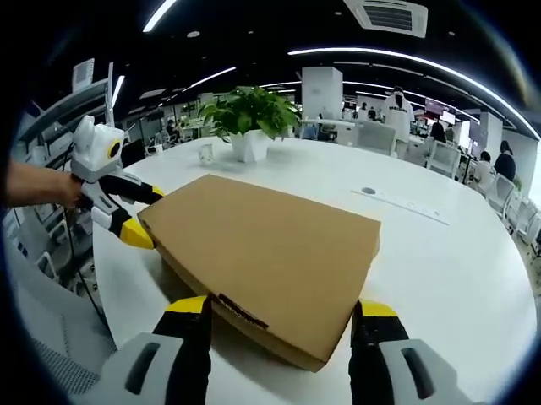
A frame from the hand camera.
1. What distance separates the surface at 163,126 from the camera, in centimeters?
497.2 centimeters.
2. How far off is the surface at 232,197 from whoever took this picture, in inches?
8.3 inches.
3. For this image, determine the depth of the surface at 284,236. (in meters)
0.150 meters.
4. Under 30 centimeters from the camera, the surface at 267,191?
Yes.
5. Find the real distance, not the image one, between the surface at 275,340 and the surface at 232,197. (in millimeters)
167 millimeters.
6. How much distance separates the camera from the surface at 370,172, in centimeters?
56.7 centimeters.
